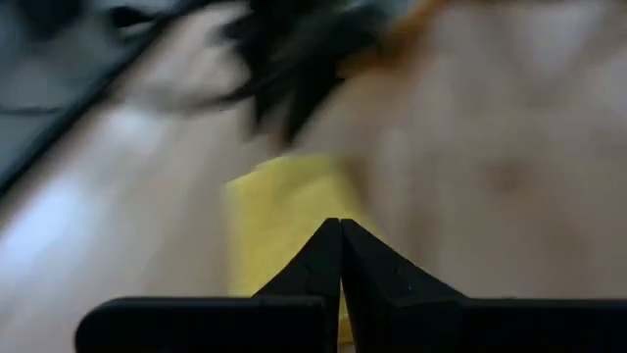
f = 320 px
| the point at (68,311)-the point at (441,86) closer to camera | the point at (68,311) |
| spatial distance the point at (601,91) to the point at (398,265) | 40 centimeters |
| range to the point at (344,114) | 35 centimeters |
